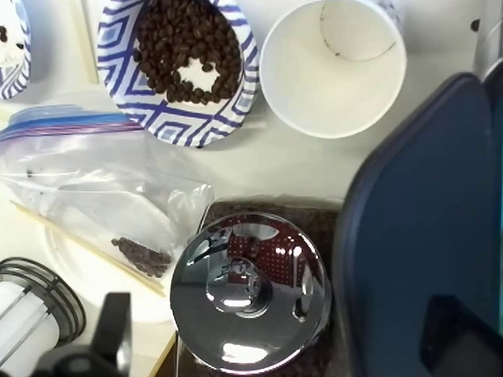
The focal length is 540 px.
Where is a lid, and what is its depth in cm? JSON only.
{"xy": [249, 292], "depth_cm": 40.9}
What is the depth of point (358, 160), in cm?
48.1
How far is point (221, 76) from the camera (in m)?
0.481
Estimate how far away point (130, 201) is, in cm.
58.2
